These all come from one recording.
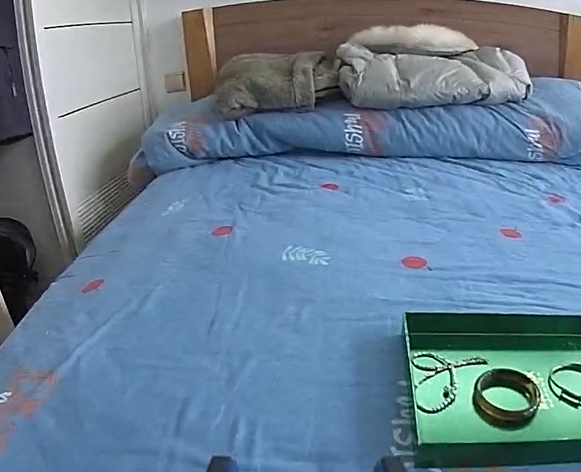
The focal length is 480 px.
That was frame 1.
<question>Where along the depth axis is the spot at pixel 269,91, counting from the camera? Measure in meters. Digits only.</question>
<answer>1.373</answer>
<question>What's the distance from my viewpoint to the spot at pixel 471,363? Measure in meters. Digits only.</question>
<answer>0.521</answer>
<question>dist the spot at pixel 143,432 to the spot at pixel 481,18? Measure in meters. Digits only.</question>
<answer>1.774</answer>
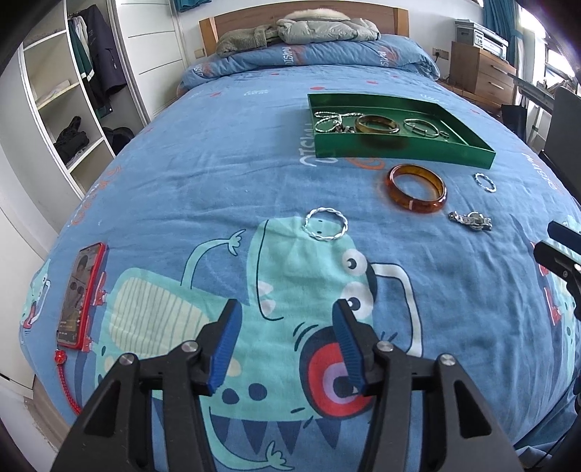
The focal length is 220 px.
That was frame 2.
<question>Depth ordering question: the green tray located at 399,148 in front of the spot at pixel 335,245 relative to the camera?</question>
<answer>No</answer>
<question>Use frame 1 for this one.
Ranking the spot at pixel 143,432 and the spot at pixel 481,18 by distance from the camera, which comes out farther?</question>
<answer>spot at pixel 481,18</answer>
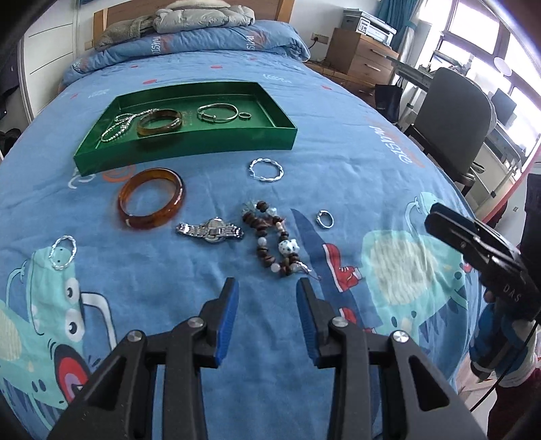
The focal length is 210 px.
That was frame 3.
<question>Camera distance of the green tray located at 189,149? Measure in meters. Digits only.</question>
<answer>0.225</answer>
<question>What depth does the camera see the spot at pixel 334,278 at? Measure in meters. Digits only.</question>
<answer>0.178</answer>
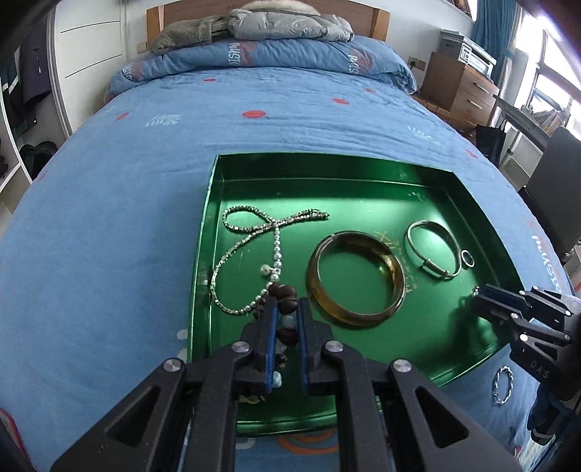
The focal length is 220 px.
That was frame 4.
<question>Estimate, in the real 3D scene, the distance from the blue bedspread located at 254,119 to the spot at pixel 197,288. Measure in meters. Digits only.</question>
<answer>0.309</answer>
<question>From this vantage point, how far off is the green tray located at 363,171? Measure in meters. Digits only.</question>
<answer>0.227</answer>
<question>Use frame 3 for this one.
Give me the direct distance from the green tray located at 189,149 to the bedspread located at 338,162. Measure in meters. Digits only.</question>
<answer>0.204</answer>
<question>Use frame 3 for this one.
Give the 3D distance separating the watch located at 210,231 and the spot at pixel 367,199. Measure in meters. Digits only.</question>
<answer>0.194</answer>
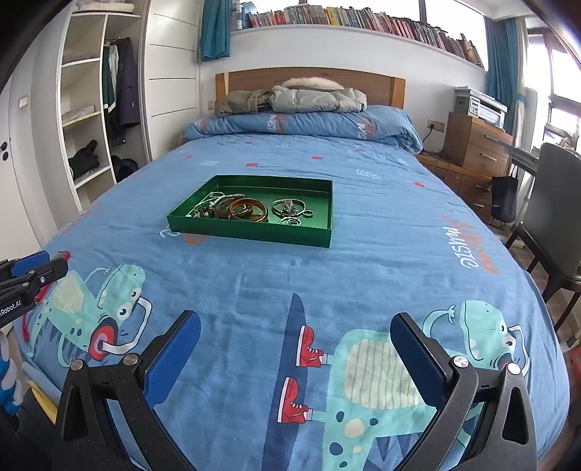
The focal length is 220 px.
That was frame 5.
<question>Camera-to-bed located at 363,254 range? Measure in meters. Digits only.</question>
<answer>0.341</answer>
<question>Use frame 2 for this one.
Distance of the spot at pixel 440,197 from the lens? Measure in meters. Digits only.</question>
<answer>0.196</answer>
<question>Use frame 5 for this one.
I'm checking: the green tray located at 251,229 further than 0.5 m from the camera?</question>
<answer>No</answer>
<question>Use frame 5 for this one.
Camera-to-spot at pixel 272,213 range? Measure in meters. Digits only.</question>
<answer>0.436</answer>
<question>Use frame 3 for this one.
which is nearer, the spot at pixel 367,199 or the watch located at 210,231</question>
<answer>watch located at 210,231</answer>
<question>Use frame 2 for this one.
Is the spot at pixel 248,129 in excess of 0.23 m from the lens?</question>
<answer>Yes</answer>
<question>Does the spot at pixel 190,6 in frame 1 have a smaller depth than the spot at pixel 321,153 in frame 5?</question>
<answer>No</answer>
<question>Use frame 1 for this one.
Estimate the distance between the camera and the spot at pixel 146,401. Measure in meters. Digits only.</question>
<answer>0.514</answer>
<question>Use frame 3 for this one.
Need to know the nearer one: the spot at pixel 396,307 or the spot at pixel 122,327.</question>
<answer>spot at pixel 122,327</answer>
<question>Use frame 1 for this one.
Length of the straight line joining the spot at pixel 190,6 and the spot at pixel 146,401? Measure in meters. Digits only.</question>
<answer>1.731</answer>
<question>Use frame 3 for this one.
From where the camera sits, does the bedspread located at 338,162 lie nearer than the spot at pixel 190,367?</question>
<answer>No</answer>
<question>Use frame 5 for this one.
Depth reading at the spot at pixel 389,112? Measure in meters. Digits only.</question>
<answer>1.190</answer>
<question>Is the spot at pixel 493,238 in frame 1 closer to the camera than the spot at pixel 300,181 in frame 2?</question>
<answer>No</answer>
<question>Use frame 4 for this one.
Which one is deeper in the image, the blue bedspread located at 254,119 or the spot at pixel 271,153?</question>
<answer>blue bedspread located at 254,119</answer>
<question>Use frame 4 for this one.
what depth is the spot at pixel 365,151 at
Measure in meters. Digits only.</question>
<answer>0.294</answer>
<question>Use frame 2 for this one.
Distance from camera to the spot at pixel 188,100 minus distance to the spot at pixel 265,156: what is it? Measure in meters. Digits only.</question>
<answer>0.430</answer>
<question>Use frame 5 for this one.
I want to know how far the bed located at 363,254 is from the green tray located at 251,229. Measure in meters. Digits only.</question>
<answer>0.183</answer>
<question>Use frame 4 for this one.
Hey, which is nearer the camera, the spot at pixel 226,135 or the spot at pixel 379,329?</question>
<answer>spot at pixel 379,329</answer>
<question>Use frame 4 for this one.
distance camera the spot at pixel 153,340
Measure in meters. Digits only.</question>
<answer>0.121</answer>
